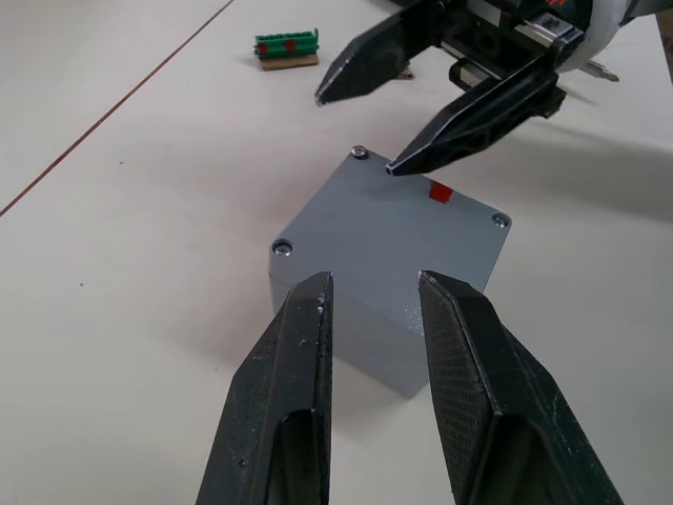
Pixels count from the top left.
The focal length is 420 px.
Give me the depth of the green bit strip located at (286, 47). In centimeters, please. Round it. Leave out the unit. -> 31
Estimate the distance from the camera to the flat grey lid located at (392, 224). In centimeters, please. Round it. Leave out the unit. -> 16
What is the true 3D distance from the flat grey lid located at (392, 224) to the green bit strip located at (286, 47)? In centimeters, please. Round it. Leave out the unit. -> 21
What is the direct line distance between the point at (261, 75) and the point at (15, 172)? In centimeters, please. Round it. Leave out the unit. -> 17
hey which is further back, the point at (252, 249) or the point at (505, 230) -> point at (252, 249)
Range to the point at (261, 75)? In centimeters, please. Round it. Leave out the unit. -> 31
How far do you reckon the point at (505, 230) is from the point at (252, 249)? In centimeters, please. Round it. Leave out the unit. -> 12
